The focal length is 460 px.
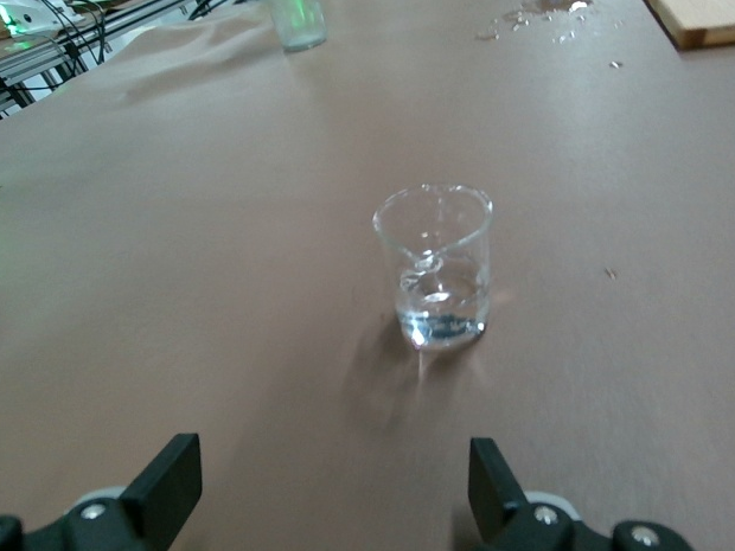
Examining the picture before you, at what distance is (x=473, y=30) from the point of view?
567mm

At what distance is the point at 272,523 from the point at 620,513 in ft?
0.39

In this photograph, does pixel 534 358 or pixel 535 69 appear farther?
pixel 535 69

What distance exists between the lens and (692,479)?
0.483 ft

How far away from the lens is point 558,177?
291mm

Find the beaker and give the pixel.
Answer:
(433,267)

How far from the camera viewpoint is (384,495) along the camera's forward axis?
6.43 inches

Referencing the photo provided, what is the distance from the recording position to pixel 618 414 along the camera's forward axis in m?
0.17

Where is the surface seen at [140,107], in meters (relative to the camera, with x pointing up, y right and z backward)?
(0.223, -0.300, -0.605)

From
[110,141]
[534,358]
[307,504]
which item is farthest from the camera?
[110,141]

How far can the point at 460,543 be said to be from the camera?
0.15 metres

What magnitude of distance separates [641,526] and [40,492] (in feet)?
0.73

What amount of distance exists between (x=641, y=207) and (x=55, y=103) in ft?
2.69

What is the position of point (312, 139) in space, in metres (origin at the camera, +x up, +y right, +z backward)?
(0.122, -0.049, -0.412)

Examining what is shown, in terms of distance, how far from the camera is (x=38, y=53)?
134.6 cm

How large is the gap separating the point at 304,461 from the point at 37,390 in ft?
0.53

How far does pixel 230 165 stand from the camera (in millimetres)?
407

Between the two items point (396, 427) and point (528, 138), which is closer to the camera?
point (396, 427)
